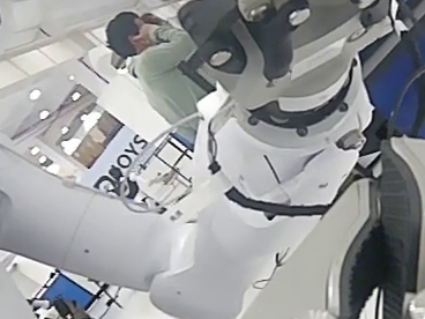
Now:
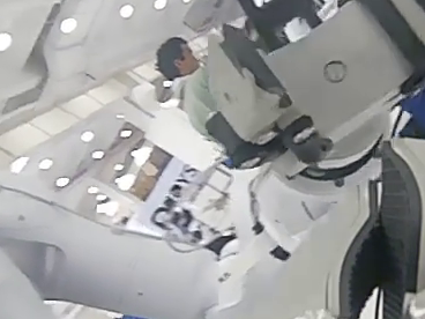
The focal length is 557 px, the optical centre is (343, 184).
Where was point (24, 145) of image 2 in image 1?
out of view
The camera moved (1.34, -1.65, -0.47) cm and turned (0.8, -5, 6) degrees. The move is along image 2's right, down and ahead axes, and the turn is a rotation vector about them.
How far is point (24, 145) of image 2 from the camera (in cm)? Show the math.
Same point in image 1: out of view, so can't triangulate
Depth by eye ~ 588.0 cm
